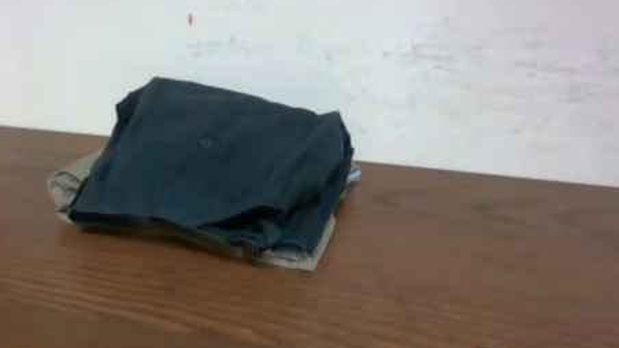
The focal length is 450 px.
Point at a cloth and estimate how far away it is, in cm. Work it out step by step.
Pixel: (222, 162)
Edge pixels: (106, 148), (344, 183)
Apparent span = √((344 - 106)² + (183 - 148)²) = 241 px
Physical span ≈ 25.2 cm
Depth = focal length · physical span / apparent span = 450 · 25.2 / 241 = 47.1 cm
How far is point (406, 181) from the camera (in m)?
0.563
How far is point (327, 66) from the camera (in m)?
0.553
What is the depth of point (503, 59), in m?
0.517
